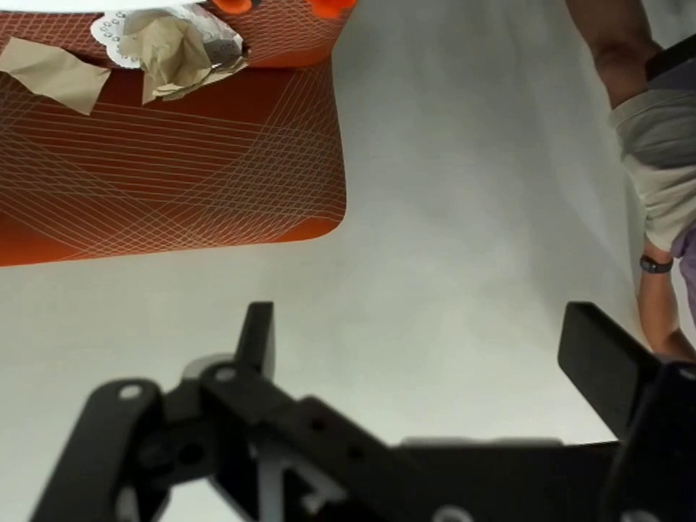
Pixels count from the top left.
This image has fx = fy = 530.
- Check whether the width of the paper sheet at pixel (61, 78) is under 4 cm.
A) No B) Yes
- A
- Give me the depth of the paper sheet at pixel (61, 78).
A) 207.4 cm B) 97.6 cm C) 45.9 cm D) 21.6 cm
- B
